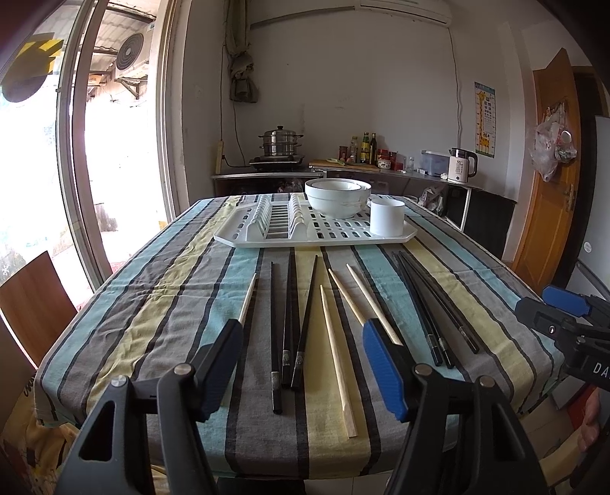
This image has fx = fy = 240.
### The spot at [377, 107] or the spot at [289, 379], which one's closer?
The spot at [289, 379] is nearer.

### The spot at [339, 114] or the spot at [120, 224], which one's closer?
The spot at [339, 114] is nearer.

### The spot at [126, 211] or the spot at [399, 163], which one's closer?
The spot at [399, 163] is nearer.

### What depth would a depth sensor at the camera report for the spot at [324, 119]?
Roughly 5.2 feet from the viewpoint.

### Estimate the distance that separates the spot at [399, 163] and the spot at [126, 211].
Around 9.3 feet.

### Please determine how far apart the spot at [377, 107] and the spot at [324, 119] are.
It's about 1.4 feet.

